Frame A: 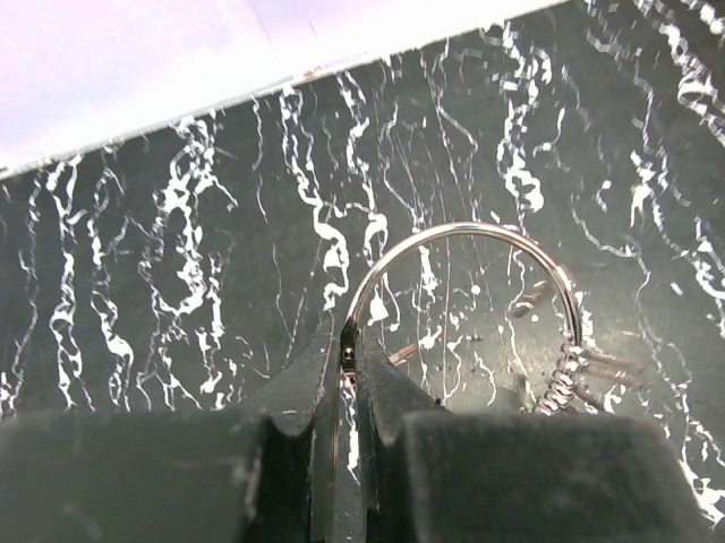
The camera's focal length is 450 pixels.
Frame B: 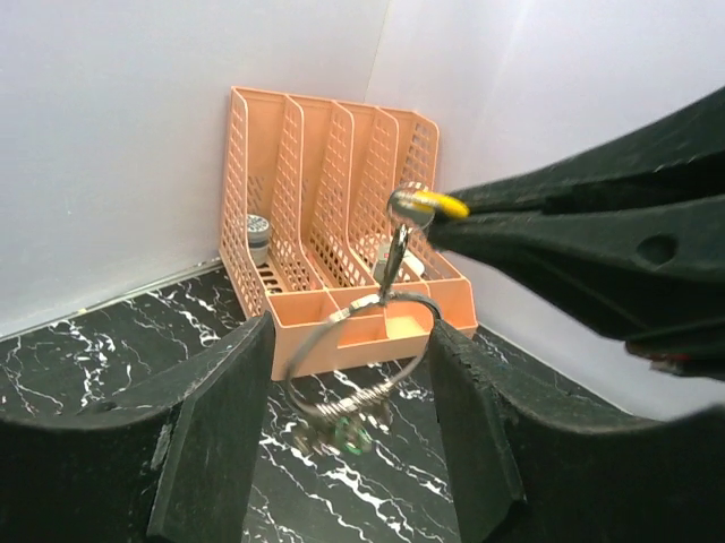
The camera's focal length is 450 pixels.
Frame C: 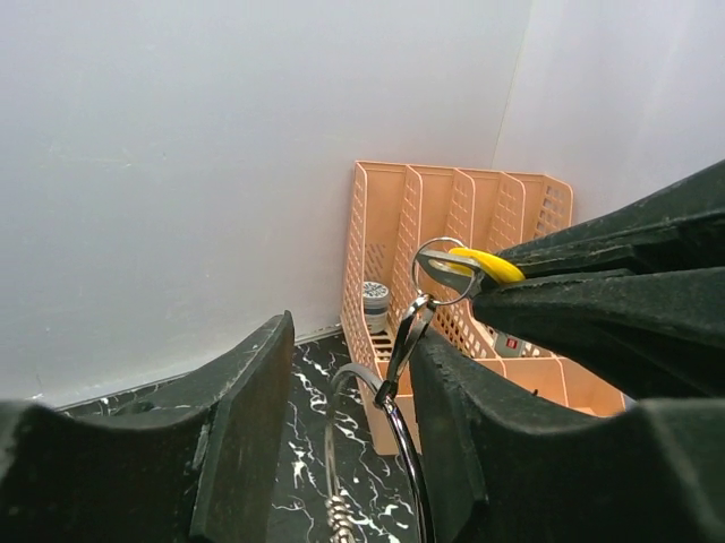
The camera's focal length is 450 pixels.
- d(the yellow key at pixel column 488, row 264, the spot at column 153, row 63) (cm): 50.9
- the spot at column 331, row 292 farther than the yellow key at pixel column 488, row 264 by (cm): 64.4
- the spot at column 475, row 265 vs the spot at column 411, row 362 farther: spot at column 411, row 362
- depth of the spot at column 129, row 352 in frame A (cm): 40.5
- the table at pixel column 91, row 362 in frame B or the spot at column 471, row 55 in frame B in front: table at pixel column 91, row 362 in frame B
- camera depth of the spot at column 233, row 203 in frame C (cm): 59.7
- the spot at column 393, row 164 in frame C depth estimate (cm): 68.1
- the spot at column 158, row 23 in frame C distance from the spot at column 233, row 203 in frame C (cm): 22.0
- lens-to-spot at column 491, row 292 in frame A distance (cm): 35.0
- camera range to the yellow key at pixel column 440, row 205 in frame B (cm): 15.4
